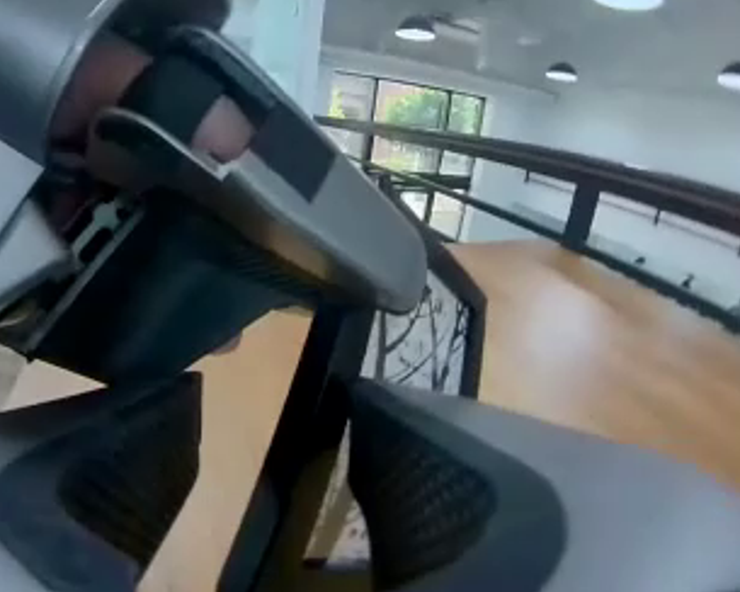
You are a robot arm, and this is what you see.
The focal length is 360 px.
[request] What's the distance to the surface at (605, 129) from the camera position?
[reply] approx. 509 cm
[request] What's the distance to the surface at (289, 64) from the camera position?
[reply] approx. 224 cm
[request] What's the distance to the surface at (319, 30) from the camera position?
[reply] approx. 207 cm
